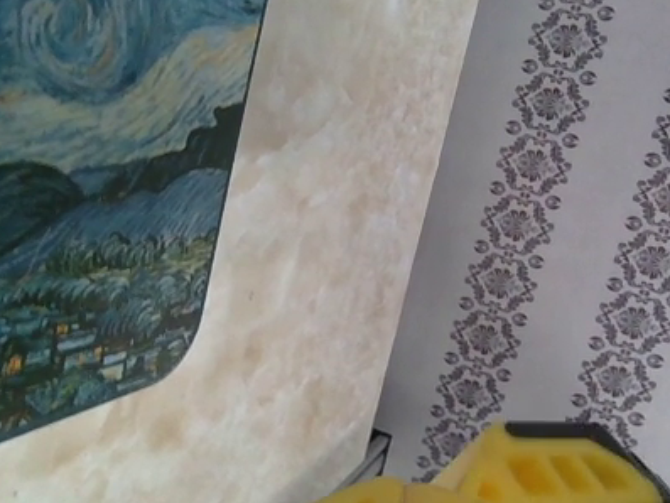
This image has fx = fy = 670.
Query: The surface at 304,218 nearer to the lens than the night-sky tin box at 39,115? True or false?
Result: false
Query: Distance of the surface at 12,61 from the lens in centimeters?
Result: around 9.7 cm
Query: Would the surface at 147,355 be more than 6 cm from the camera in this shot? True or false?
Result: true
Query: which of the surface at 9,304 and the surface at 19,471 does the camera see from farther away
Result: the surface at 19,471
Query: Compare the surface at 12,54 with the surface at 201,26: which one is closer to the camera?
Result: the surface at 12,54
Query: How far is the night-sky tin box at 39,115 from the surface at 12,54 in centimeters?
Result: around 1.0 cm
Query: need distance the surface at 304,218 to the surface at 9,304
Report lengths in centimeters.
Result: around 26.6 cm
Query: How far is the surface at 147,355 from the surface at 12,61 in centimeters?
Result: around 6.8 cm
